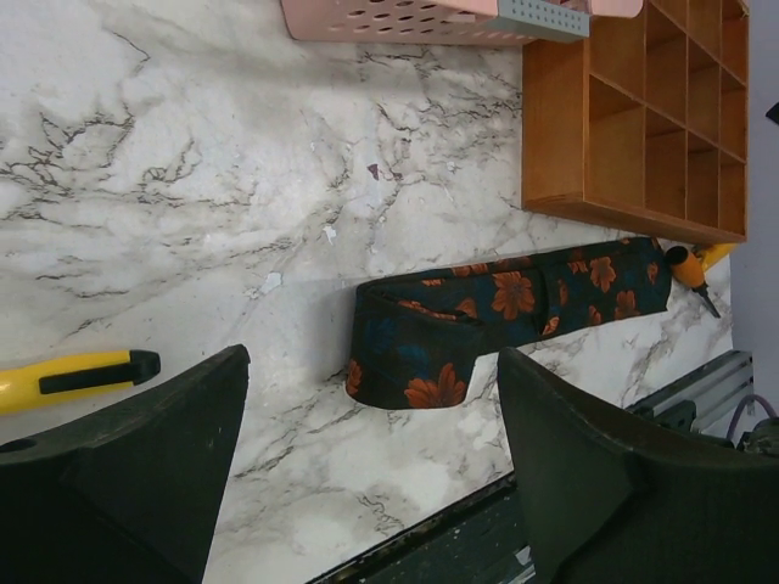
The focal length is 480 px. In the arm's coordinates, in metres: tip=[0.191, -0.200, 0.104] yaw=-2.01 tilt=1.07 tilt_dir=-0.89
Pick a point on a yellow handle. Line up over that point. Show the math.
Yellow handle: at (22, 389)
Going straight down, the gripper lands at: (253, 344)
Gap right in the picture ≈ -0.086 m
Gap up in the picture ≈ -0.013 m
Picture right, in the arm's axes = (cos(yaw), sin(yaw)) = (cos(-2.01), sin(-2.01)) = (-0.425, -0.905)
Picture up, in the arm's axes = (-sin(yaw), cos(yaw)) = (0.905, -0.425)
Move = gap right × picture right + gap up × picture up = -0.086 × (-0.425, -0.905) + (-0.013) × (0.905, -0.425) = (0.025, 0.083) m
Target = tip + move = (0.191, -0.200) + (0.025, 0.083) = (0.216, -0.117) m
Length of the move = √(0.025² + 0.083²) = 0.087 m
Lined up to begin with (within 0.02 m)? 0.087 ≥ 0.02, so no
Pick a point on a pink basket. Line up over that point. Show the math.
Pink basket: at (336, 21)
Going straight down, the gripper lands at: (253, 344)
Gap right in the picture ≈ 0.025 m
Gap up in the picture ≈ 0.149 m
Picture right, in the arm's axes = (cos(yaw), sin(yaw)) = (cos(-2.01), sin(-2.01)) = (-0.425, -0.905)
Picture up, in the arm's axes = (-sin(yaw), cos(yaw)) = (0.905, -0.425)
Move = gap right × picture right + gap up × picture up = 0.025 × (-0.425, -0.905) + 0.149 × (0.905, -0.425) = (0.124, -0.086) m
Target = tip + move = (0.191, -0.200) + (0.124, -0.086) = (0.315, -0.286) m
Length of the move = √(0.124² + (-0.086)²) = 0.151 m
Lined up to begin with (within 0.02 m)? 0.151 ≥ 0.02, so no
